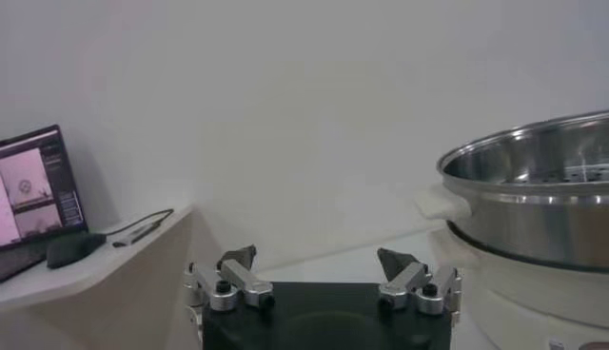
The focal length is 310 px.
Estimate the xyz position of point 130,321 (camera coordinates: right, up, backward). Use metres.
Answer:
(-0.464, -0.385, -0.821)

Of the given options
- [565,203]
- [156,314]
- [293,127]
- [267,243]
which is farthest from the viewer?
[156,314]

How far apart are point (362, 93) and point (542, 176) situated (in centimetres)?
34.7

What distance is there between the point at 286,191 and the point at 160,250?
351 millimetres

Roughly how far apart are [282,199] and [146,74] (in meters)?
0.40

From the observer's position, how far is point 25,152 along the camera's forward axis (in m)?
0.70

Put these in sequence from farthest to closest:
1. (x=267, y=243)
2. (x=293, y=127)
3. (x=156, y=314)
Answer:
1. (x=156, y=314)
2. (x=267, y=243)
3. (x=293, y=127)

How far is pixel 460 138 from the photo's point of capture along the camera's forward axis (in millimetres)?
650

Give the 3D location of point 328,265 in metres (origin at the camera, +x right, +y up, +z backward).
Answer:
(0.049, -0.194, -0.680)

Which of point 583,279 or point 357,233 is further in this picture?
point 357,233

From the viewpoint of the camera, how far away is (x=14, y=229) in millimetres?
716

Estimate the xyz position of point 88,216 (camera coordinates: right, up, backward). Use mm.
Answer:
(-535, -98, -761)

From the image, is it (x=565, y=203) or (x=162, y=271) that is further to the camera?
(x=162, y=271)

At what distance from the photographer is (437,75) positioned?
62.6 cm

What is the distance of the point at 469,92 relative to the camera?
627 mm

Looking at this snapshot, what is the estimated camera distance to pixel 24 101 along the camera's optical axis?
71.3 cm

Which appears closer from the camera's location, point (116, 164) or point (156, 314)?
point (116, 164)

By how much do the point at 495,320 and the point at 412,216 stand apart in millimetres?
361

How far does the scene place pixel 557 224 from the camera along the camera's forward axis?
24.1cm

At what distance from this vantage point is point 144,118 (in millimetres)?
699

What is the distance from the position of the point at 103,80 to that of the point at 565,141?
869 millimetres

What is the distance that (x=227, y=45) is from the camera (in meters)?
0.65
